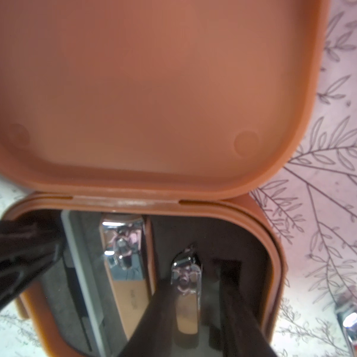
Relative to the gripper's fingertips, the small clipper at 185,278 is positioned 0.5 cm left, 1.4 cm up and 0.5 cm back.
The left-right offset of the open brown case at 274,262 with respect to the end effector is 2.7 cm right.
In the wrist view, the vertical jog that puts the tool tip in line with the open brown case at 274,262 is 3.0 cm up.
